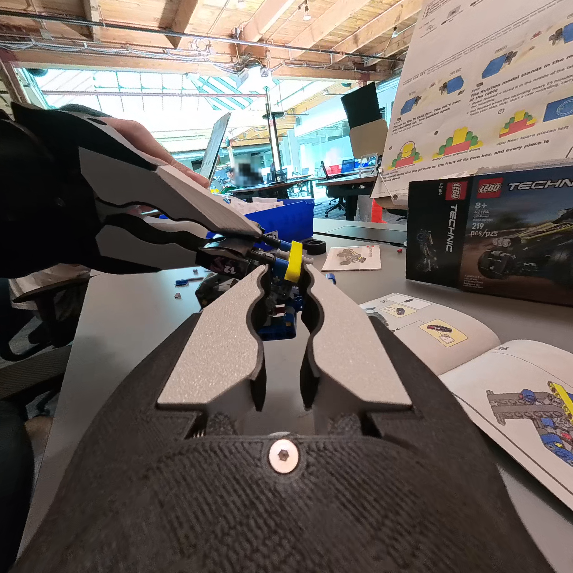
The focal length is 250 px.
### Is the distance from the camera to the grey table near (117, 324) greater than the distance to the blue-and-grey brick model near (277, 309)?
Yes

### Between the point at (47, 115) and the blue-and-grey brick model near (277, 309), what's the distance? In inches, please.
It comes to 6.0 in.

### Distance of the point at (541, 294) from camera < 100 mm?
No

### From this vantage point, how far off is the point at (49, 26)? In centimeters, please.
The camera is 336.1 cm from the point at (49, 26).

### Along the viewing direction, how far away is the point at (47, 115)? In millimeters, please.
That's 119 mm.

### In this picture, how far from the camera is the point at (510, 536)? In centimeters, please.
Roughly 4.4 cm from the viewpoint.

